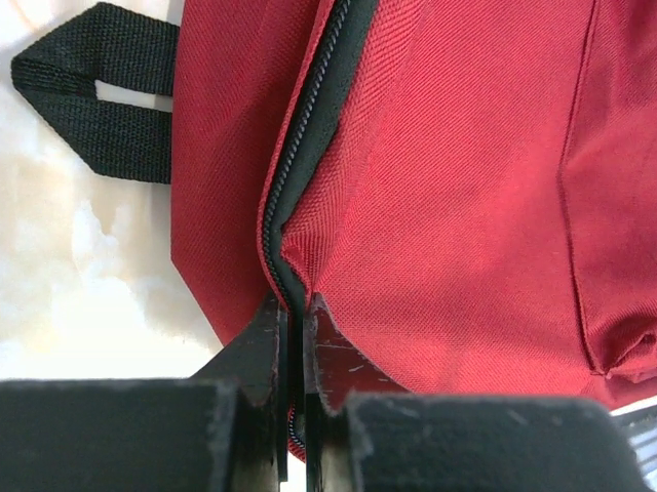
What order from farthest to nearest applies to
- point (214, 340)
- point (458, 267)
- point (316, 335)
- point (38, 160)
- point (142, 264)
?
point (458, 267) > point (214, 340) > point (142, 264) > point (38, 160) > point (316, 335)

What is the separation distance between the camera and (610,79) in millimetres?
249

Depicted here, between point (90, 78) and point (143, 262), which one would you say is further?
point (143, 262)

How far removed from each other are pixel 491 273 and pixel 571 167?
7.8 centimetres

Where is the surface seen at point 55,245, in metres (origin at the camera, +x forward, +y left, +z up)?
(0.140, 0.090, 0.000)

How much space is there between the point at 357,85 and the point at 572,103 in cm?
17.4

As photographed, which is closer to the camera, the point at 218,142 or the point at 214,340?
the point at 218,142

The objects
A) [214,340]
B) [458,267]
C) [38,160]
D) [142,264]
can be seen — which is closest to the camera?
[38,160]

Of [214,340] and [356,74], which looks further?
[214,340]

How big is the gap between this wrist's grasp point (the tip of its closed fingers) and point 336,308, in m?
0.038

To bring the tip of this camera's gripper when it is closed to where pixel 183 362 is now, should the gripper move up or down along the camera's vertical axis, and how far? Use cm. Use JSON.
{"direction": "down", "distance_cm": 2.8}

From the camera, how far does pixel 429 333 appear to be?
215 millimetres

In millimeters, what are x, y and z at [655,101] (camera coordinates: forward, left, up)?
(271, -190, 84)

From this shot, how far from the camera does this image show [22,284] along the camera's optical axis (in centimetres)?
13.5

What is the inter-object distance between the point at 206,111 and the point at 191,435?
0.409 feet

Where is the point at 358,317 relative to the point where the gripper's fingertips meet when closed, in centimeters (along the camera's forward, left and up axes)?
(4.2, -2.4, -1.1)

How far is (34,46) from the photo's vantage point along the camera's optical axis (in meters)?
0.125

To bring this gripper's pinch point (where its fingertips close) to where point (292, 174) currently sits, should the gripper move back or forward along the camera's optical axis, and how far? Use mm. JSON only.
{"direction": "back", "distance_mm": 32}

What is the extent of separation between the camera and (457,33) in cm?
18.8

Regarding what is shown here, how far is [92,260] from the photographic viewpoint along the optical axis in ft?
0.486

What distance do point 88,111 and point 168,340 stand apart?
0.089 m

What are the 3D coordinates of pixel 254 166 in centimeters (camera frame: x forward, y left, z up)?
(13.6, 2.3, 2.5)

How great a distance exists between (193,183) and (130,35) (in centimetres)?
5.4

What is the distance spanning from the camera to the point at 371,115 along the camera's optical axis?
4.98 inches

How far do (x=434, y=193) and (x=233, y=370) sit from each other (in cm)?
14.4

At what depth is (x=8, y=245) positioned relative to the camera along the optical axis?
5.17 inches

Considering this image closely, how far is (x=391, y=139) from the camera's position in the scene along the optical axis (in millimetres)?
181
